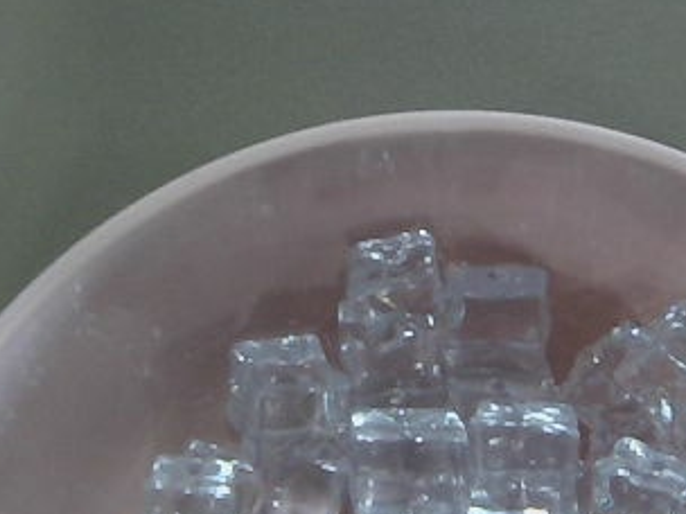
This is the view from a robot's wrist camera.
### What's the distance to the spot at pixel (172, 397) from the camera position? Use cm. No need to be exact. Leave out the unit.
24

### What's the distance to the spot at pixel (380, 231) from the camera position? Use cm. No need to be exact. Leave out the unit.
21

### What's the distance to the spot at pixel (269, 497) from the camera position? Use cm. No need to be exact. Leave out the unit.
23

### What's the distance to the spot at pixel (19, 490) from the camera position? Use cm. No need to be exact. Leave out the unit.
20

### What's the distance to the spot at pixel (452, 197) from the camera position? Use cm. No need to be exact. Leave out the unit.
20

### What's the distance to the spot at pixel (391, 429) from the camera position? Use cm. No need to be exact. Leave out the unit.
23

